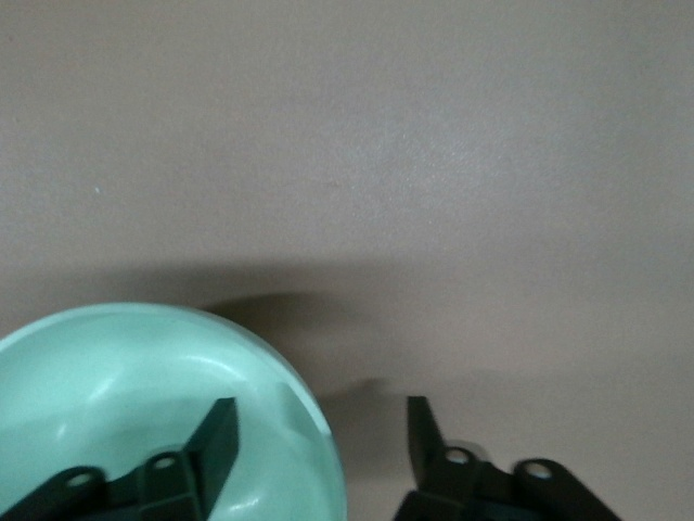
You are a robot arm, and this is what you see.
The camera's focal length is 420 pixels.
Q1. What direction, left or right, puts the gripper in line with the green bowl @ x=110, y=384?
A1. left

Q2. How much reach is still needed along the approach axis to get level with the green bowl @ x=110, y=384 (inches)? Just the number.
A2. 0.5

